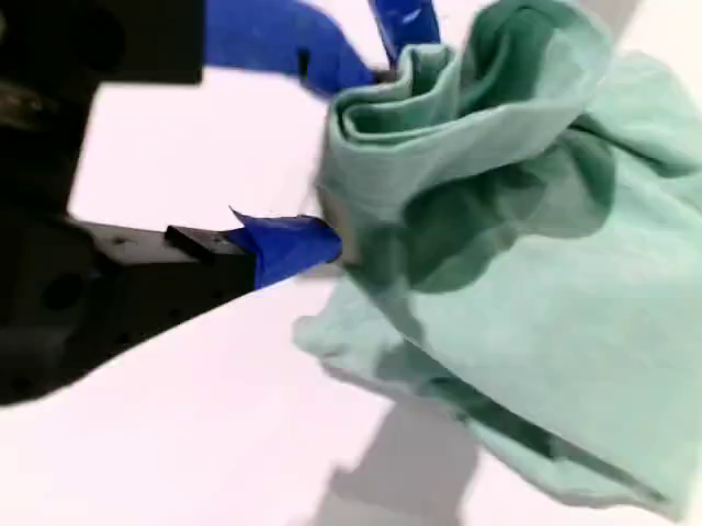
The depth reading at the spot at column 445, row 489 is 145 millimeters.
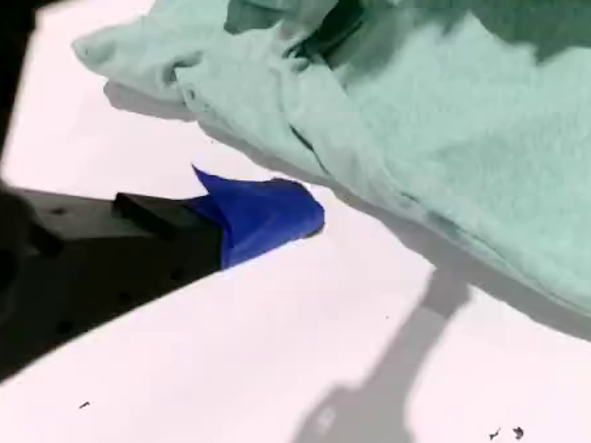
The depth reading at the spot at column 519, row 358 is 132 millimeters.
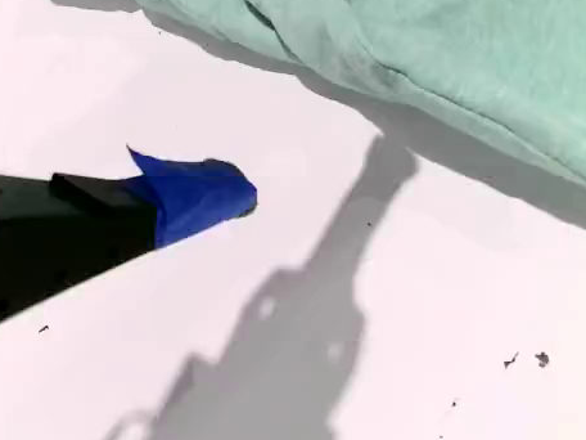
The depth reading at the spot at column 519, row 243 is 114 millimeters.
